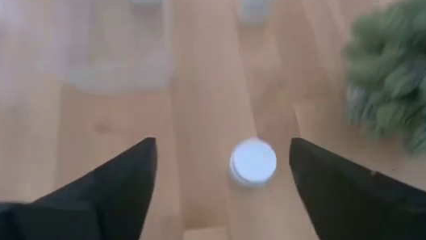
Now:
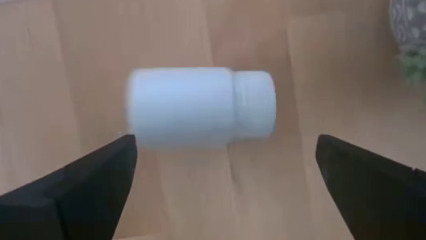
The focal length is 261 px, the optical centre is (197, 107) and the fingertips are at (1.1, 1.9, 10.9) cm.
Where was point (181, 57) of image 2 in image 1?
[238, 125]
